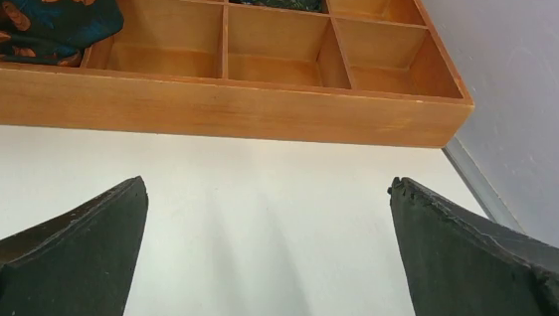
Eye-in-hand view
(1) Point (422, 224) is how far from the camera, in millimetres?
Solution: 120 mm
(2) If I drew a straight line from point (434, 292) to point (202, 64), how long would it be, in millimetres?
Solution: 258 mm
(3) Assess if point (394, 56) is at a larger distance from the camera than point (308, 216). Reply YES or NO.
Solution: YES
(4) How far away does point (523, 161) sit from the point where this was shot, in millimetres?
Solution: 342 mm
